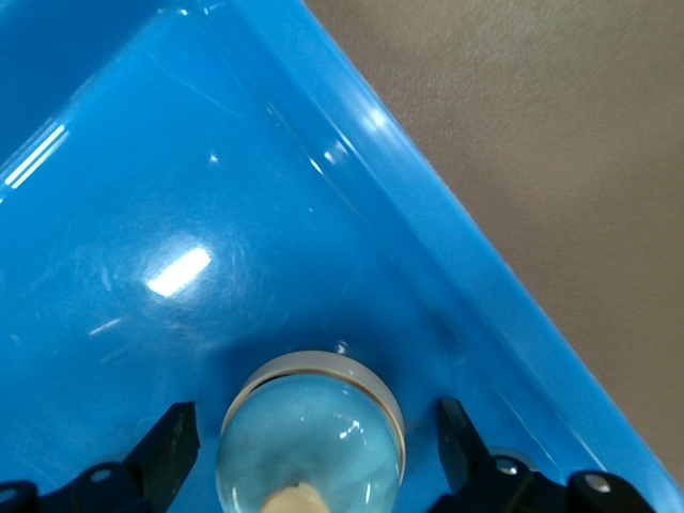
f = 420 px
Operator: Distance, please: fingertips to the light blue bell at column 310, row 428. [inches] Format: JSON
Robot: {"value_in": 1.8}
